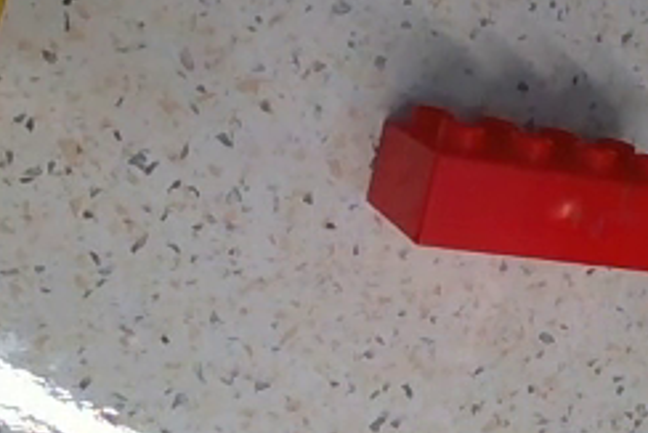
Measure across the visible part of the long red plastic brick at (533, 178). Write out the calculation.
Physical size ~ 2.5 cm
Opposite edges: (520, 252), (542, 132)
Size in the image = sqrt((542 - 520)**2 + (252 - 132)**2) = 122 px
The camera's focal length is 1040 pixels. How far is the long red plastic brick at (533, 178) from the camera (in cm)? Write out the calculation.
Depth = focal length * physical size / size in the image = 1040 * 2.5 / 122 = 21.3 cm
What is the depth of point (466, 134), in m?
0.208
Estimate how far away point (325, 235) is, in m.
0.232
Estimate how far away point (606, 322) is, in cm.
26.7
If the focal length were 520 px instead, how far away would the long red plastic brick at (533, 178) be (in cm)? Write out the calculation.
Depth = focal length * physical size / size in the image = 520 * 2.5 / 122 = 10.7 cm
